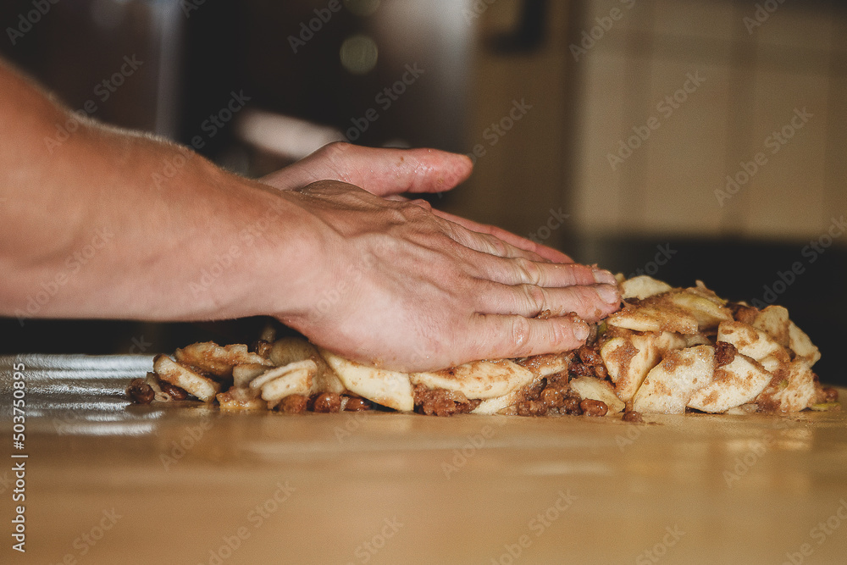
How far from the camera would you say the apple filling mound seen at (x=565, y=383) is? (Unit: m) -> 0.582 m.
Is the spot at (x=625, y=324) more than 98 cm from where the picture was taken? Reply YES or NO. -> NO.
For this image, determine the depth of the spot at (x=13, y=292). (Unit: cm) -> 44.3 cm.
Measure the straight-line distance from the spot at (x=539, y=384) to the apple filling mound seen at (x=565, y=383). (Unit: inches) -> 0.6 in.
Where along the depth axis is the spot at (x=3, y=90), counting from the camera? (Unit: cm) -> 41.7 cm.
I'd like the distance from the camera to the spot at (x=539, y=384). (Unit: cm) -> 58.3 cm.
